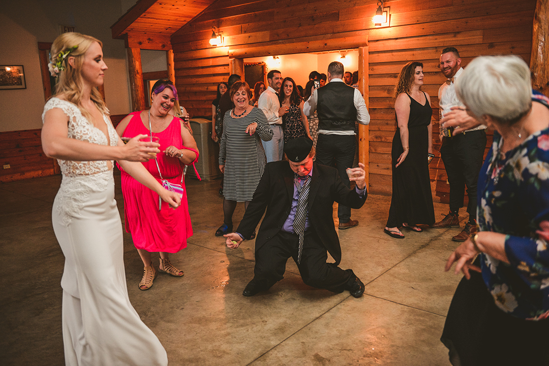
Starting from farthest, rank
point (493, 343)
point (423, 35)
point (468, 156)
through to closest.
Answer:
point (423, 35)
point (468, 156)
point (493, 343)

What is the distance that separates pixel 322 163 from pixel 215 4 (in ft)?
16.3

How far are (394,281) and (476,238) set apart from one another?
208 centimetres

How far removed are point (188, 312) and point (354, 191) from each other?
1.45 metres

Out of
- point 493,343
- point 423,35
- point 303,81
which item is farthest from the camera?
point 303,81

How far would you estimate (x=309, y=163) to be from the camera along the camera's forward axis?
287 centimetres

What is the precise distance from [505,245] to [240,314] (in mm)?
2015

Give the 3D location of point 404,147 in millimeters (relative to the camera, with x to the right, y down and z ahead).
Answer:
(1319, -360, 4125)

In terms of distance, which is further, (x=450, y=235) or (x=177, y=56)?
(x=177, y=56)

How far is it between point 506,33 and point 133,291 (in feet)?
16.1

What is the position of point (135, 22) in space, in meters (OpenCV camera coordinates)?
(-2.66, -3.08, 7.79)

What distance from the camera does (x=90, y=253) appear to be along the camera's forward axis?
1865mm

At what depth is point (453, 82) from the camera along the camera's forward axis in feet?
13.6

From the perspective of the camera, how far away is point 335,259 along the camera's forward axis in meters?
3.04

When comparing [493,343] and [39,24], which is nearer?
[493,343]

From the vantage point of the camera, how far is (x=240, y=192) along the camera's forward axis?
4.29 m

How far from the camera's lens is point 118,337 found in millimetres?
1968

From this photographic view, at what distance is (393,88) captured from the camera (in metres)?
5.89

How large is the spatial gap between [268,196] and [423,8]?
3.91 meters

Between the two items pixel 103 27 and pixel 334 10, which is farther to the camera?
pixel 103 27

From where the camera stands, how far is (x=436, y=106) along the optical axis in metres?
5.45

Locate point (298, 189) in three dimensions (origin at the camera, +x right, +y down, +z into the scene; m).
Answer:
(0.17, 0.05, 2.94)

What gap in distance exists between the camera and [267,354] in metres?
2.36
